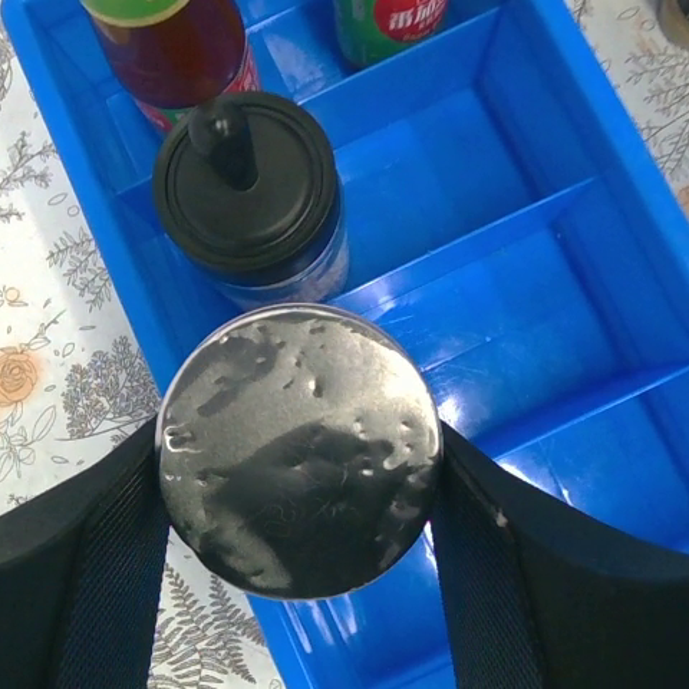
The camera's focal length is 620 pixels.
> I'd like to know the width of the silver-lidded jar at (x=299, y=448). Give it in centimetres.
It measures about 5.4cm.
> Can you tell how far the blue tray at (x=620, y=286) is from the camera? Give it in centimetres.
Looks like 26.1cm.
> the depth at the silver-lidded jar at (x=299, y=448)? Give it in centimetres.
The depth is 11.7cm.
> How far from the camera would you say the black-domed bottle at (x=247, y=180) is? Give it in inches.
Maybe 7.5in.
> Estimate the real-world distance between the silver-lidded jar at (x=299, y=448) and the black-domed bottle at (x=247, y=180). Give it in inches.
Somewhere around 4.1in.
